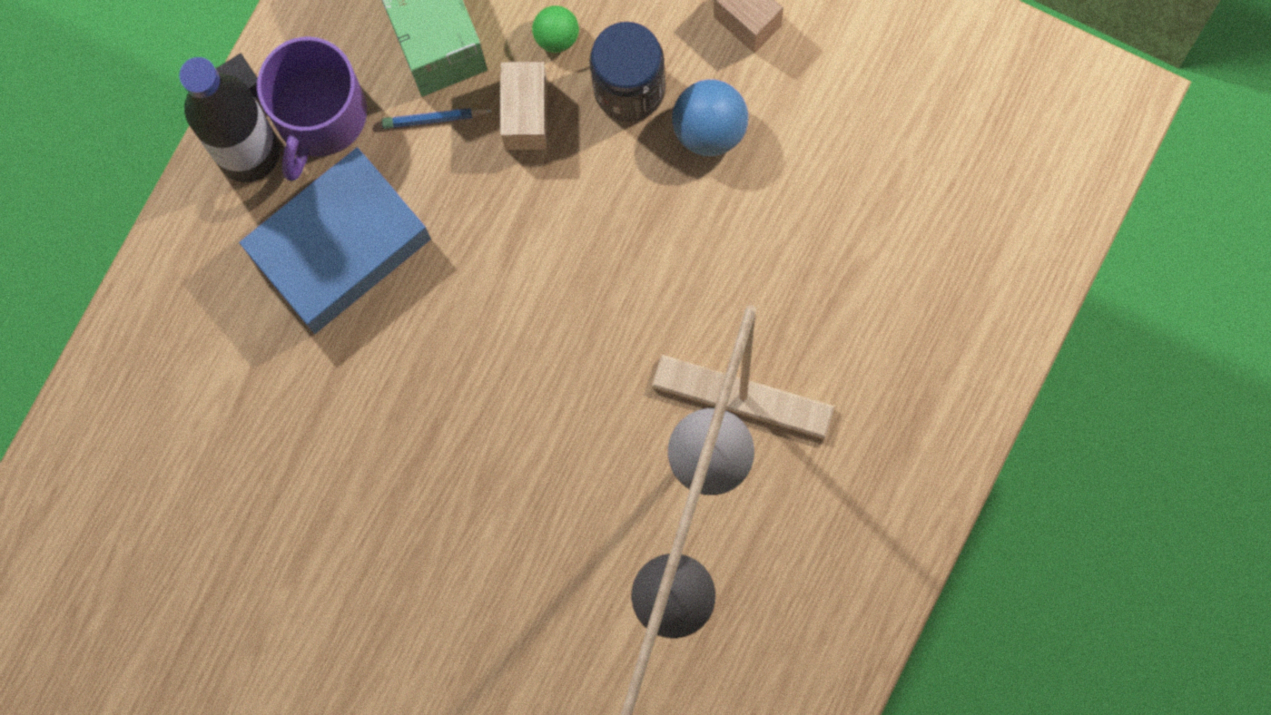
**Which one's further back, the jar at pixel (627, 71) or the ball at pixel (724, 457)?**
The jar

**Estimate depth: the pencil at pixel (431, 117).**
2.29 m

**Tell me how far into the scene the block at pixel (524, 105) sits, measured from the camera.**
2.25 m

**I need the actual distance from the block at pixel (524, 105) to the ball at pixel (724, 457), not the on-screen one.**
0.49 m

**Can you tell how far the spot at (346, 670) is from the camera?**
2.21 m

**What's the depth of the spot at (647, 460) in this frame?**
2.24 m

